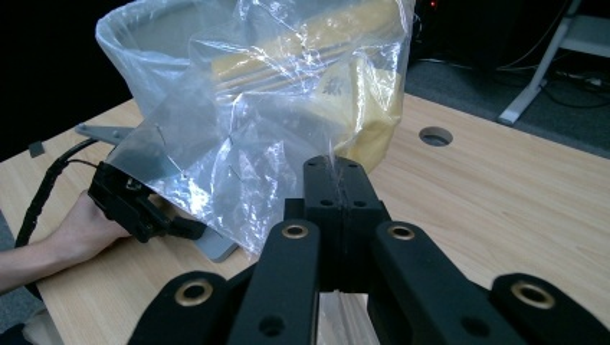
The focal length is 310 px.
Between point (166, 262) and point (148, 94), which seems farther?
point (166, 262)

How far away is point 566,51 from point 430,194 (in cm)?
180.9

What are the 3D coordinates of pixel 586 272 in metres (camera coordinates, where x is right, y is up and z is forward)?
(0.289, -0.102, 0.318)

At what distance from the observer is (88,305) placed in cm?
33.9

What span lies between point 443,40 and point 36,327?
2.130m

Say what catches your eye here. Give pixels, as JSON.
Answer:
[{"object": "bag", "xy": [238, 151]}]

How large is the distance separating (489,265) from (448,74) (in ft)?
5.695

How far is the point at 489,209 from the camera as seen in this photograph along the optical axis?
15.04 inches

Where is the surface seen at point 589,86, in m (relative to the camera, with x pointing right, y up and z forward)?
(1.474, 0.447, 1.601)

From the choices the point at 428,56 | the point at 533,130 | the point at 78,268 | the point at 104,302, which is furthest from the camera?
the point at 428,56

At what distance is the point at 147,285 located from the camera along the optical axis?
0.350m

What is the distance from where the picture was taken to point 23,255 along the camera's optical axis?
1.089 feet

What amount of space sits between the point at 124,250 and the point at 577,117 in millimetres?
1871

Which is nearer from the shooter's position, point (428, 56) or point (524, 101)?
point (524, 101)

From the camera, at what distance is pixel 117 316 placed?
0.327m

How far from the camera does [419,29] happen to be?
68.30 inches

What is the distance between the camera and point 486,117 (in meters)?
1.496

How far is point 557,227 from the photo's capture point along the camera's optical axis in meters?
0.355
